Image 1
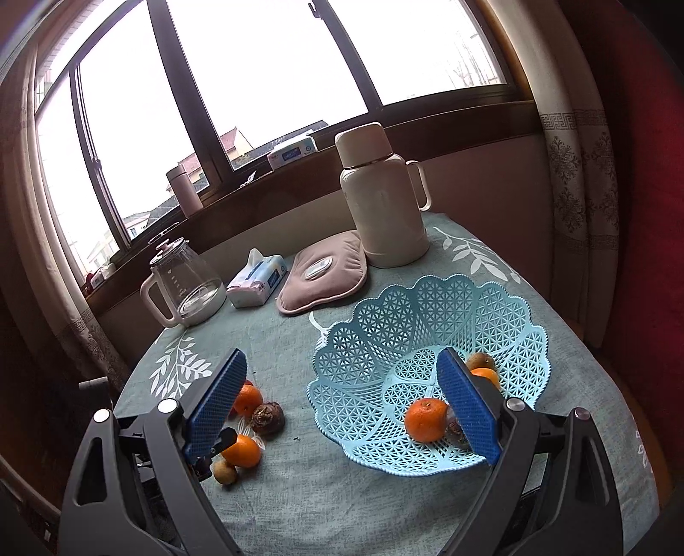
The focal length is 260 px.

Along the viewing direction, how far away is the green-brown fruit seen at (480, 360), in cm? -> That's 20.8 cm.
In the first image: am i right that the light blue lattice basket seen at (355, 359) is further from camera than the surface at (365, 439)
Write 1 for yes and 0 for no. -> 1
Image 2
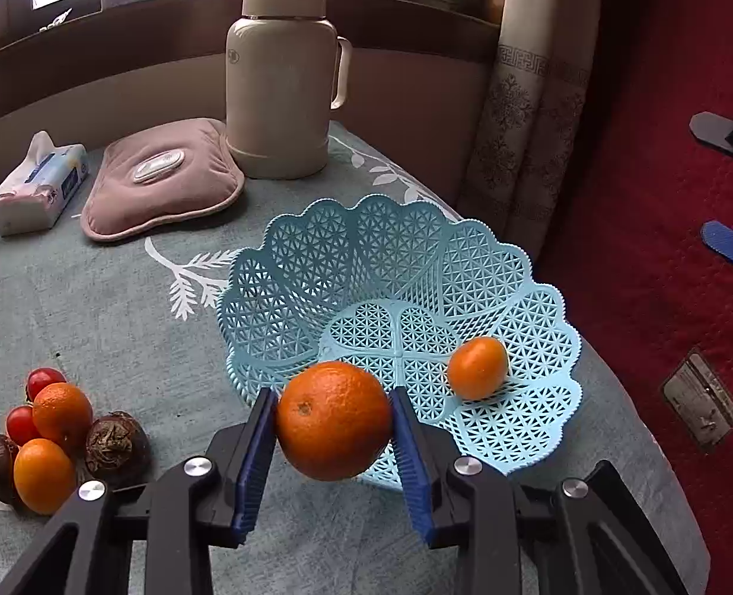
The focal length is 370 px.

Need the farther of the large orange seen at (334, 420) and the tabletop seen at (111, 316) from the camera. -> The tabletop, I'd say.
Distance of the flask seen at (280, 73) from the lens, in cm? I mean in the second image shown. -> Roughly 31.1 cm from the viewpoint.
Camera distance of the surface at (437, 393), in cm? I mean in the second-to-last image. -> Maybe 22.4 cm.
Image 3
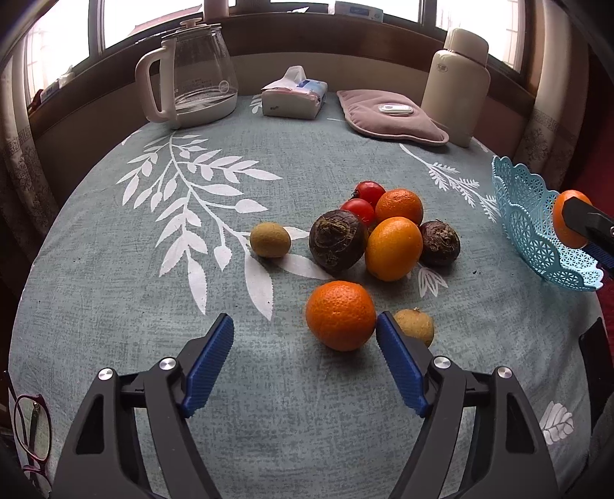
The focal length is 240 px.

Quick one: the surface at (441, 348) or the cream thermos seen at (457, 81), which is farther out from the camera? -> Looks like the cream thermos seen at (457, 81).
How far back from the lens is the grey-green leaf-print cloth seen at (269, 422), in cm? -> Looks like 9.9 cm.
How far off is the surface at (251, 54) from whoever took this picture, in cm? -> Estimated at 40.7 cm.
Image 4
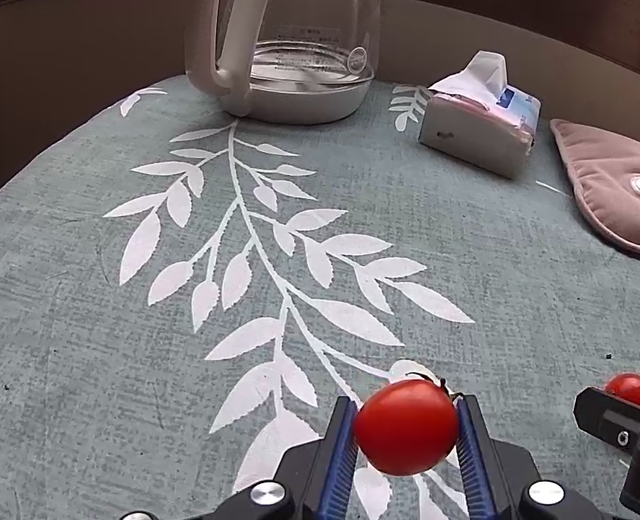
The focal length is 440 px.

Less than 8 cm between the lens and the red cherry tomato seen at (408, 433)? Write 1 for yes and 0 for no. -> 0
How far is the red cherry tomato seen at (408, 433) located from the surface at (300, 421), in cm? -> Roughly 7.2 cm.
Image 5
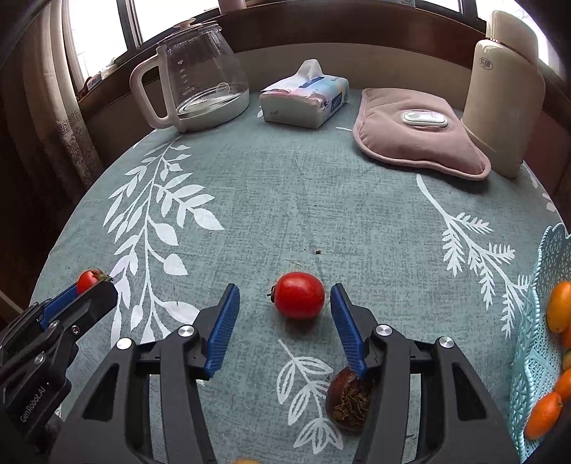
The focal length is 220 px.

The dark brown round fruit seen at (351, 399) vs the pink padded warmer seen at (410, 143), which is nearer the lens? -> That would be the dark brown round fruit.
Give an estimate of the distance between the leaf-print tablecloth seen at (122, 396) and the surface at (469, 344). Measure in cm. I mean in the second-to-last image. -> They're about 15.9 cm apart.
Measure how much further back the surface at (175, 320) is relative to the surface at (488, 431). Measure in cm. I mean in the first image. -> Roughly 48.4 cm.
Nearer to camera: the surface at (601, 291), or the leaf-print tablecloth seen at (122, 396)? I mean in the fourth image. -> The leaf-print tablecloth seen at (122, 396), it seems.
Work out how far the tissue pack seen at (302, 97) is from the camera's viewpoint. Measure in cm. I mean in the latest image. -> 24.0 cm from the camera.
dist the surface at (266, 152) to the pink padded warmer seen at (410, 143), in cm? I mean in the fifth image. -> Estimated: 16.0 cm.
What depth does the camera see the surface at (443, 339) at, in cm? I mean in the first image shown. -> It's roughly 27.5 cm from the lens.
